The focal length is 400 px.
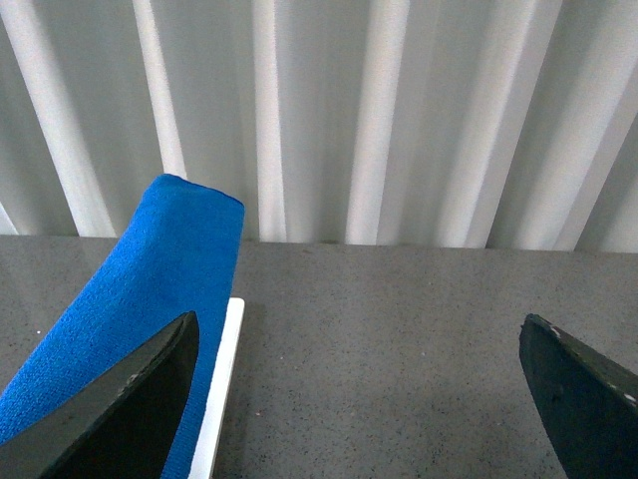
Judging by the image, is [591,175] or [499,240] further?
[499,240]

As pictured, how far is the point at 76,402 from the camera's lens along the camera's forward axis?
0.068 metres

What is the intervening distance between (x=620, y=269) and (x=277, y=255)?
0.559 meters

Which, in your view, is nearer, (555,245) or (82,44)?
(82,44)

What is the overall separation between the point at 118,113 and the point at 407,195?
458 millimetres

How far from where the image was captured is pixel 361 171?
23.72 inches

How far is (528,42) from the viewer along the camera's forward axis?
0.490 m

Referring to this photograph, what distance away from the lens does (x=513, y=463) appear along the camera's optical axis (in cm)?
35.7

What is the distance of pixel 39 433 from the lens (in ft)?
0.201

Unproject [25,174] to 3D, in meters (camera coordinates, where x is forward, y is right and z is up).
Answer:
(0.623, -0.464, 0.113)

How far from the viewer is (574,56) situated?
530 millimetres

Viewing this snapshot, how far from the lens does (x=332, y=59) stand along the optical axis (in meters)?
0.535

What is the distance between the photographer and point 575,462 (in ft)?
0.269

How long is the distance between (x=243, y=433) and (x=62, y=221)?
1.716 feet

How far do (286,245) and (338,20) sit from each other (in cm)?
33.6

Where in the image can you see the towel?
[140, 300]

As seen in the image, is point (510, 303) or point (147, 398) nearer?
point (147, 398)

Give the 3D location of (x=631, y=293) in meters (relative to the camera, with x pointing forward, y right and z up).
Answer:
(0.586, 0.465, -0.072)
